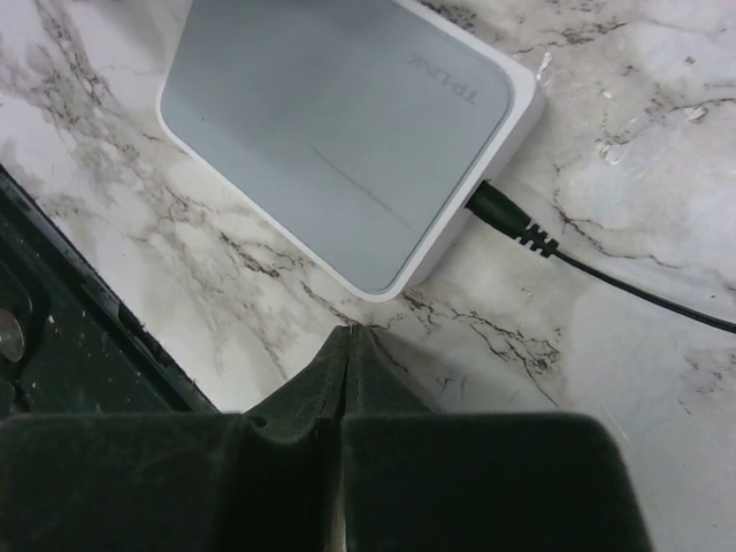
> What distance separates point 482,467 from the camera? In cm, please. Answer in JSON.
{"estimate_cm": 3.2}
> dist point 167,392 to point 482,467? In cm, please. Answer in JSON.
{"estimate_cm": 21.2}
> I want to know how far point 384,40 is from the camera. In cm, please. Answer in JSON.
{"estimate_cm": 10.8}
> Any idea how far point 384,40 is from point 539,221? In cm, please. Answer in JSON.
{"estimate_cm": 6.1}
